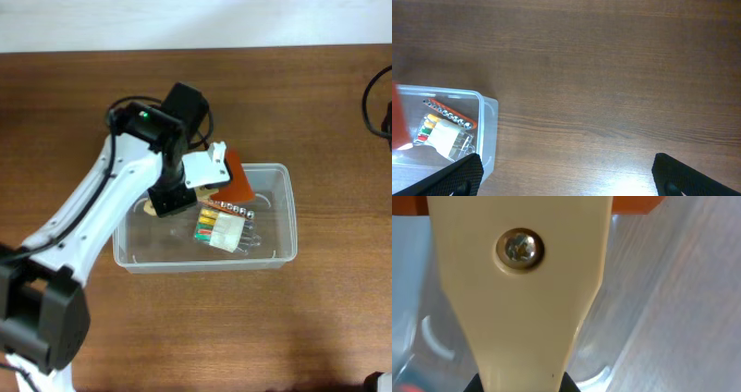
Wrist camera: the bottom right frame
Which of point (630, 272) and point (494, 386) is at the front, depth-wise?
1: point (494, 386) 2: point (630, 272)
1

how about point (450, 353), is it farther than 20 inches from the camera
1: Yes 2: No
2

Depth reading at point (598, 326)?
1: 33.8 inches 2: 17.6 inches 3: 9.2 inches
3

